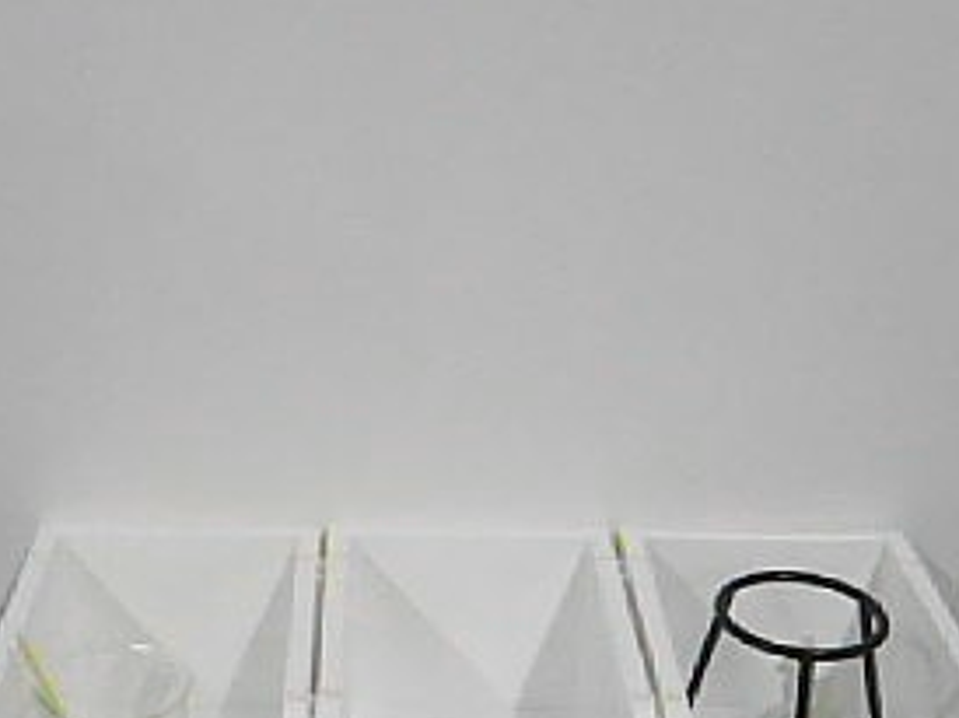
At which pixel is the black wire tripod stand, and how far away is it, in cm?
(719, 625), 92.9 cm
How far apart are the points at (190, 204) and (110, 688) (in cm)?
27.2
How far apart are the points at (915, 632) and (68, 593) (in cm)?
44.6
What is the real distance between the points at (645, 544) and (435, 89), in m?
0.265
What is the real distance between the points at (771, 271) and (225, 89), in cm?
28.9
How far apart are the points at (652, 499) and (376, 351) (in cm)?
16.9
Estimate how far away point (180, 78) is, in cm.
84.1
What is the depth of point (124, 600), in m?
0.944
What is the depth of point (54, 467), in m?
0.922
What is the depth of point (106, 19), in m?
0.830
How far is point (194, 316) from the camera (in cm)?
89.1
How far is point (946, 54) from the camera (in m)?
0.840
